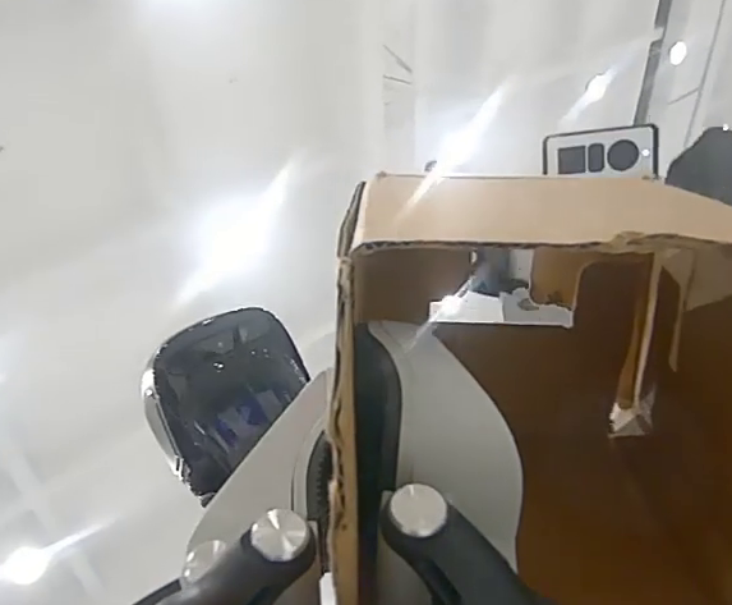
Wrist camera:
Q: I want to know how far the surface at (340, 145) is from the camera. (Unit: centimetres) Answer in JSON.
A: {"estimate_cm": 431.7}
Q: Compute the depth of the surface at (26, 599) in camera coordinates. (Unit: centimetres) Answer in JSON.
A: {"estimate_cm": 407.3}
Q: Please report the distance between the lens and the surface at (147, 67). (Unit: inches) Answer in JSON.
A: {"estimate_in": 141.6}
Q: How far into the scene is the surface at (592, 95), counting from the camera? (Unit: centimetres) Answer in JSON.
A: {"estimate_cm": 534.3}
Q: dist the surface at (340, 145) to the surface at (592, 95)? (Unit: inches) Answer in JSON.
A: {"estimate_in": 94.2}
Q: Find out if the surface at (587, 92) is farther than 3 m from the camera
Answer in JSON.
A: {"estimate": true}
